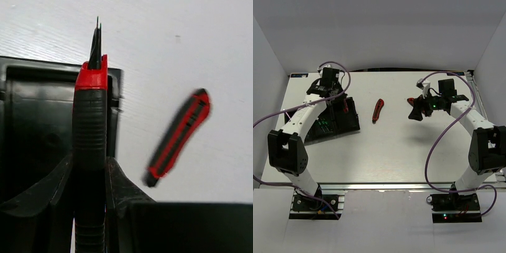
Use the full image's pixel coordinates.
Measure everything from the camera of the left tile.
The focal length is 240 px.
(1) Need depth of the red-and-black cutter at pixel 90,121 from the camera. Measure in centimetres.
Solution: Looks like 11.6 centimetres.
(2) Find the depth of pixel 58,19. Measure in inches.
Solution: 11.5 inches from the camera.
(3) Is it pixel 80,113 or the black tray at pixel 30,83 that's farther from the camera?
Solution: The black tray at pixel 30,83 is the farther one.
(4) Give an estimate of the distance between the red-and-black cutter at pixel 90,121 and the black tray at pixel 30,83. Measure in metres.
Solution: Somewhere around 0.200 metres.
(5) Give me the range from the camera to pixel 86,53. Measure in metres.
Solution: The camera is 0.308 metres from pixel 86,53.
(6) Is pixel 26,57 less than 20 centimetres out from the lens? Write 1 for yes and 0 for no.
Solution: 0
